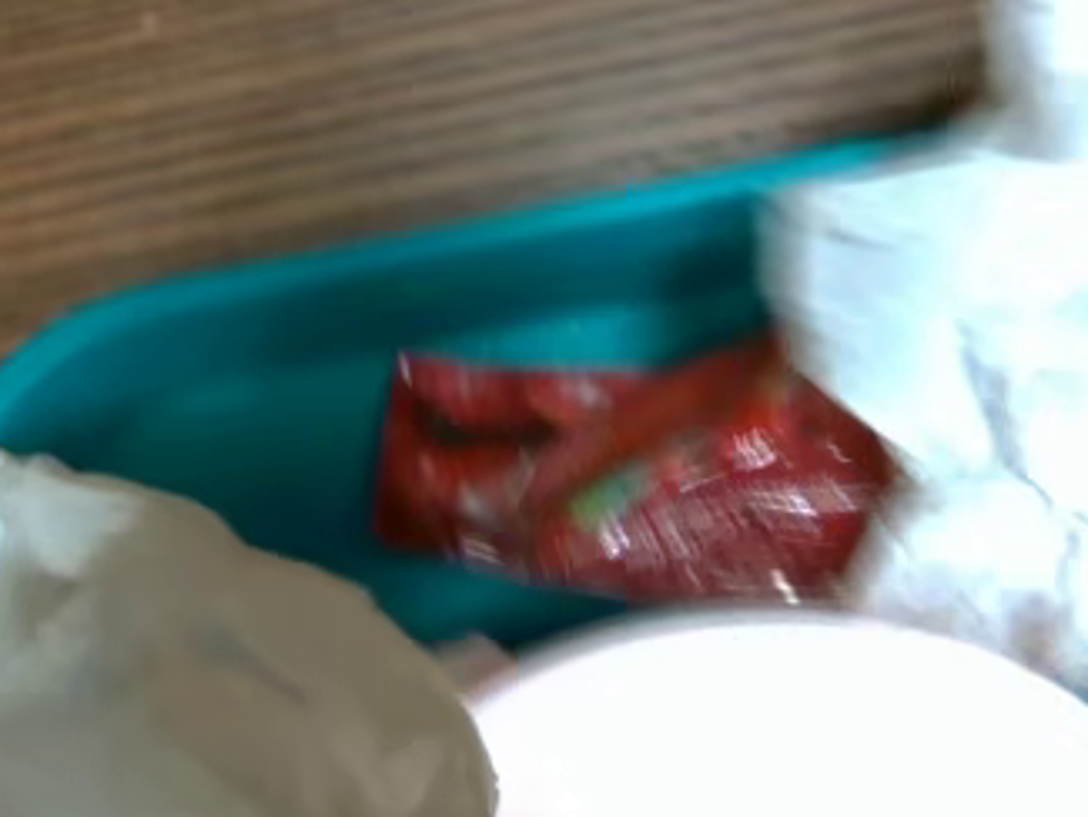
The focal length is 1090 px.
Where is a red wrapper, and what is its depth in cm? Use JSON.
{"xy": [674, 487], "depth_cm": 14.0}
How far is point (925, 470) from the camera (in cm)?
12.5
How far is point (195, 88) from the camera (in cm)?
15.9
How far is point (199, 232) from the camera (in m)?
0.161
